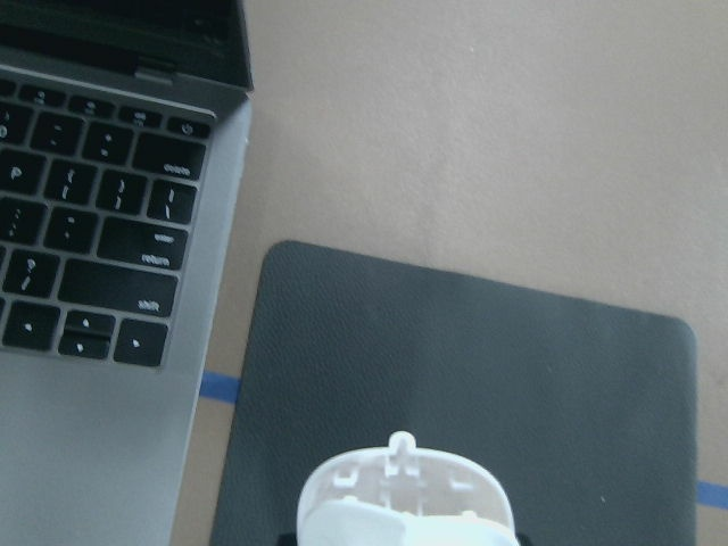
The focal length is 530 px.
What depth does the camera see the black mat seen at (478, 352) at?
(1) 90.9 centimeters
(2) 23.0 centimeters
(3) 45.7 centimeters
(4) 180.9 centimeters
(2) 23.0 centimeters
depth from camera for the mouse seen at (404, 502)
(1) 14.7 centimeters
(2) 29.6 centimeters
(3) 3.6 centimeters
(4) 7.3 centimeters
(1) 14.7 centimeters
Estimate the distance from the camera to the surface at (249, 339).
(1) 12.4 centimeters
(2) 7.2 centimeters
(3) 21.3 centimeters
(3) 21.3 centimeters
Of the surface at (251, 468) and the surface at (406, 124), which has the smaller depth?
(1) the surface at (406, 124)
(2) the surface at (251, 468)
(2) the surface at (251, 468)
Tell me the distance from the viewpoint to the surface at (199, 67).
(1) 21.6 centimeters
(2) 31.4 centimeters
(1) 21.6 centimeters
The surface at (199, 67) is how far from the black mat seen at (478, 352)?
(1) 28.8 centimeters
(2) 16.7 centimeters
(2) 16.7 centimeters
